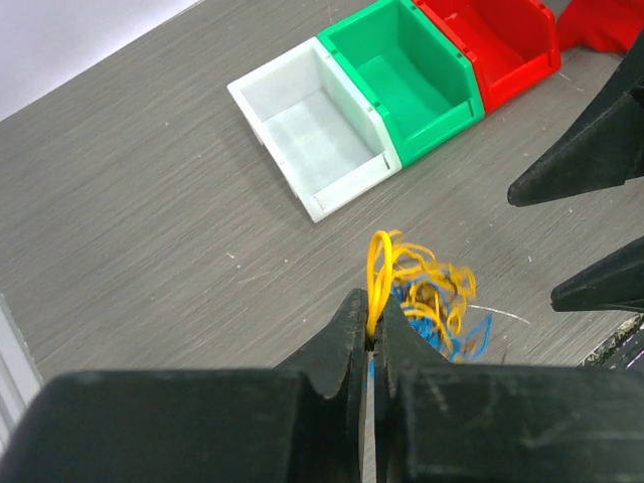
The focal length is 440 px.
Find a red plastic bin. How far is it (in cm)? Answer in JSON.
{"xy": [501, 30], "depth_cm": 57.5}
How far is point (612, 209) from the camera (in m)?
0.503
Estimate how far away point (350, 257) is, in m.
0.501
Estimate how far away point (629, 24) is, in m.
0.551
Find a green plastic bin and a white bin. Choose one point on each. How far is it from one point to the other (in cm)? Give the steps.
Green plastic bin: pixel (409, 70), depth ~ 57.7 cm
White bin: pixel (317, 125), depth ~ 55.7 cm
Gap in the image plane ~ 14.2 cm
Depth gap = 57.7 - 55.7 = 2.0 cm
Distance = sqrt(gap in the image plane**2 + depth gap**2) = sqrt(14.2**2 + 2.0**2) = 14.3 cm
